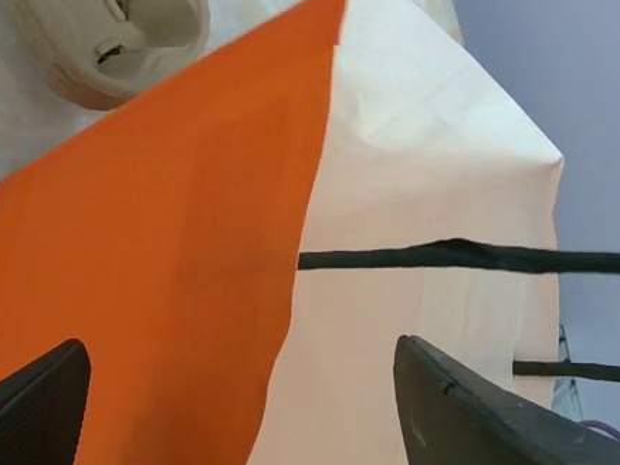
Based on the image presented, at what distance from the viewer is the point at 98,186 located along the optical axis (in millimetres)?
229

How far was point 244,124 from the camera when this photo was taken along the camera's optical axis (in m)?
0.178

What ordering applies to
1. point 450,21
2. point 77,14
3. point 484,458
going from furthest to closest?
point 450,21
point 77,14
point 484,458

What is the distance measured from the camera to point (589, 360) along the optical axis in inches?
31.41

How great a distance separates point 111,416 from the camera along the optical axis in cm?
16.3

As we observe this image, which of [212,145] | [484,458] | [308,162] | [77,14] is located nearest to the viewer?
[484,458]

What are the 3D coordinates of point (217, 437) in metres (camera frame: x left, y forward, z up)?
(0.021, 0.136, -0.047)

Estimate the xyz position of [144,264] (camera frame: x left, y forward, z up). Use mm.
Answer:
(51, 185, -10)

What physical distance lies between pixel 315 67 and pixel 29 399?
111 millimetres

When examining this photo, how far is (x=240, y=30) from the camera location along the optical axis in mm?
489

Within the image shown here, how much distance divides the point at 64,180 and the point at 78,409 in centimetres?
15.0

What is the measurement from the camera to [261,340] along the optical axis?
13.9 cm

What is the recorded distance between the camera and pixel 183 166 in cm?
19.2

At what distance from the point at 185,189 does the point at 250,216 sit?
3.6 cm

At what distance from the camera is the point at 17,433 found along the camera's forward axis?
95mm

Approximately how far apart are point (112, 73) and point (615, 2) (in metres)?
0.564

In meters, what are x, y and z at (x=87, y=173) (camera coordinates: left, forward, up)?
(0.090, 0.242, 0.024)

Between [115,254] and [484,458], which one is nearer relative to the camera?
[484,458]

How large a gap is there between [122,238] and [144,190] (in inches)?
0.70

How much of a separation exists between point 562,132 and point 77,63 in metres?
0.603

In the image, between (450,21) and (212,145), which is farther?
(450,21)

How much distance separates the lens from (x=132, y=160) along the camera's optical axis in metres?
0.218

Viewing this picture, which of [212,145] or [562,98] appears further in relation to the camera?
[562,98]
